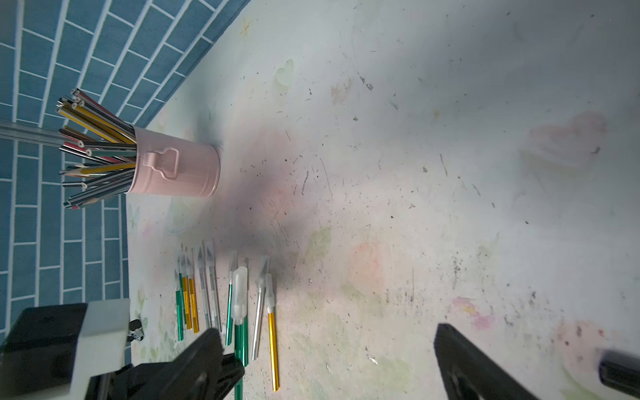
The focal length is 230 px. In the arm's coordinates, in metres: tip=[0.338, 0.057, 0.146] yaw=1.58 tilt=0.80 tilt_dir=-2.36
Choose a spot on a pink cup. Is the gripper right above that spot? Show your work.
Pink cup: pixel (176, 166)
Spot straight below the gripper: (412, 277)
Error right in the image ≈ -0.315 m
Error up in the image ≈ 0.124 m
Image right, in the arm's axes = (cos(yaw), sin(yaw)) = (cos(1.58), sin(1.58)) = (-0.009, 1.000)
Image up, in the arm's axes = (-sin(yaw), cos(yaw)) = (-1.000, -0.009)
Move = error right × image right + error up × image up = -0.315 × (-0.009, 1.000) + 0.124 × (-1.000, -0.009) = (-0.121, -0.316) m
New position = tip + move = (0.338, 0.057) + (-0.121, -0.316) = (0.217, -0.259) m
Distance to move = √((-0.121)² + (-0.316)²) = 0.338 m
Lined up (within 0.02 m)? 0.338 ≥ 0.02, so no
